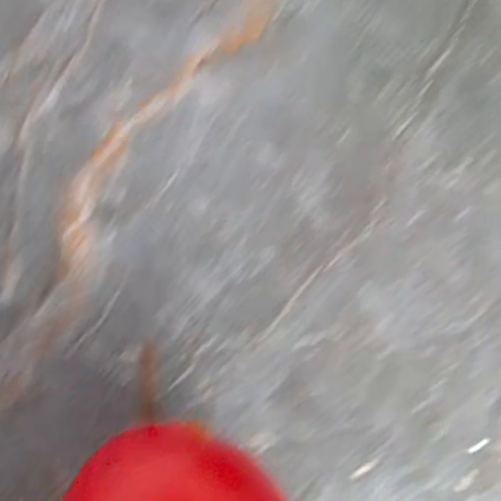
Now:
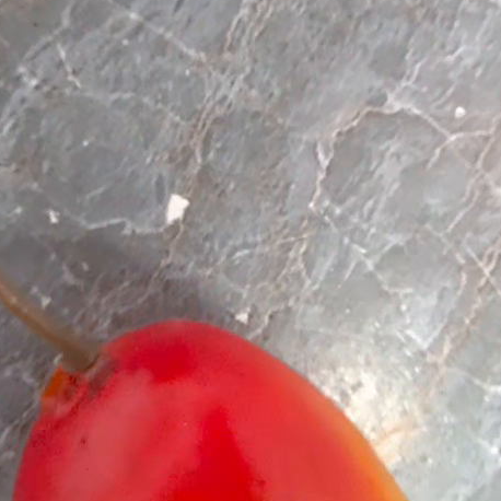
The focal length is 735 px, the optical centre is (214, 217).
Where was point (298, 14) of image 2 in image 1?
out of view
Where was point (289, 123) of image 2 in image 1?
out of view
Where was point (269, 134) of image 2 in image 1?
out of view
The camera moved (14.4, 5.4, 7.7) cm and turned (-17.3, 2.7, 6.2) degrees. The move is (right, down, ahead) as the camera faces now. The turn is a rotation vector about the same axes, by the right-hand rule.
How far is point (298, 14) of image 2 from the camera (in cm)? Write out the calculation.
Match in image 1: out of view, so can't triangulate
Estimated depth ~ 12.5 cm
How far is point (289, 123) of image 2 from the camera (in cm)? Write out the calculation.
Match in image 1: out of view, so can't triangulate
Estimated depth ~ 12.6 cm
